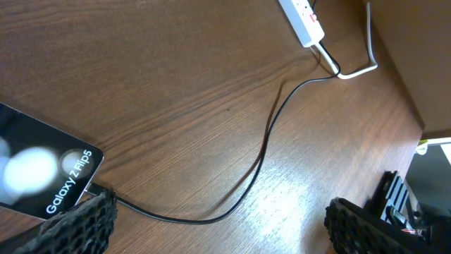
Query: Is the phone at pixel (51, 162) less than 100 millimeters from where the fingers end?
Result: no
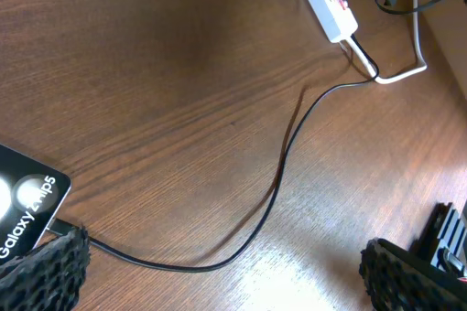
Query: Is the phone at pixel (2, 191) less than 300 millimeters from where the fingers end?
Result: yes
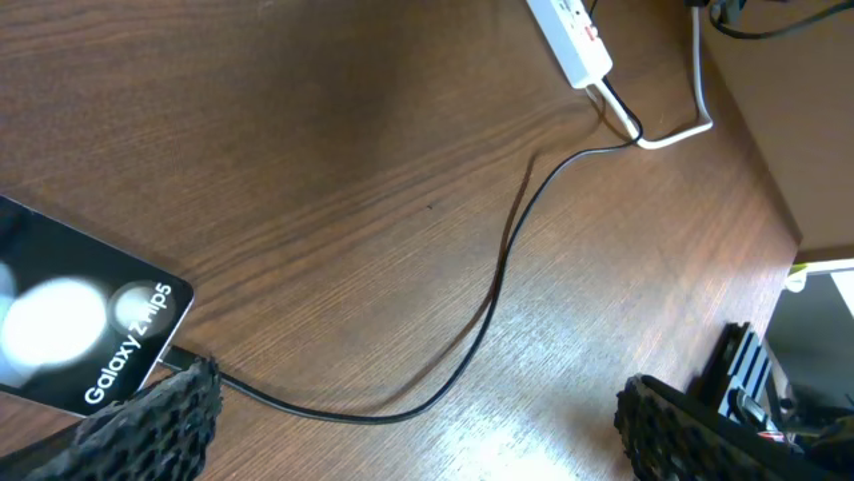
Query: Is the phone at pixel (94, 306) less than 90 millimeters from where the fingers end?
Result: no
